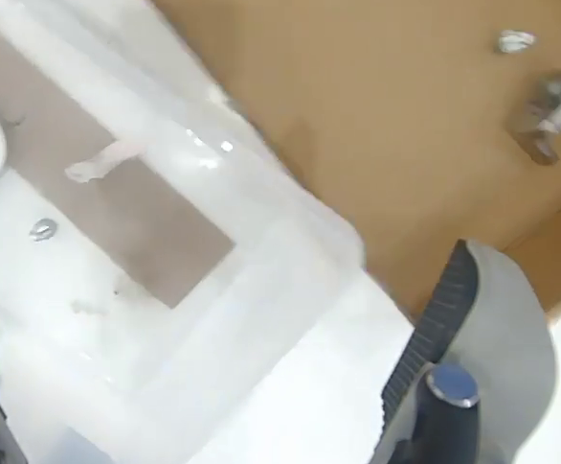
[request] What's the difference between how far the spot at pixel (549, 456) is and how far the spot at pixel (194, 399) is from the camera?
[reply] 2.2 inches
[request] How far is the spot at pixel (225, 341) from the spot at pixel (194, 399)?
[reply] 2.0 inches
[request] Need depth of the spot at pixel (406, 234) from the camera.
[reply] 12.0 inches
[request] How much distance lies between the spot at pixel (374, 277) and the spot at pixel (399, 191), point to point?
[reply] 2.2 inches
